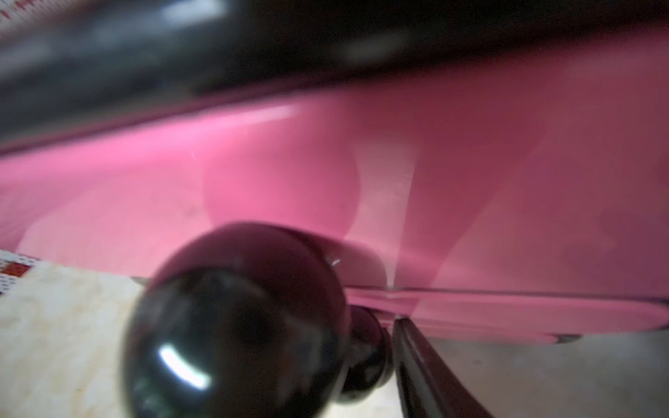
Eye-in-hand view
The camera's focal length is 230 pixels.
Looking at this photo, is the spot at pixel (536, 403) farther from the camera than the spot at pixel (129, 310)?
(a) Yes (b) No
b
what depth is the spot at pixel (58, 405) at
(a) 18.1 inches (b) 26.7 inches (c) 8.3 inches (d) 12.2 inches
c
Tell me the distance from the viewpoint to the spot at pixel (439, 393).
(a) 3.6 inches (b) 2.3 inches
b
please estimate depth for the spot at pixel (94, 170)
(a) 4.7 inches (b) 2.8 inches (c) 1.0 inches (d) 1.7 inches
d
From the camera, how far is the spot at pixel (558, 356)?
(a) 5.3 inches (b) 10.4 inches
a
What's the camera's distance to the spot at pixel (562, 344)?
(a) 11.5 inches (b) 24.6 inches (c) 52.4 inches (d) 5.4 inches
d
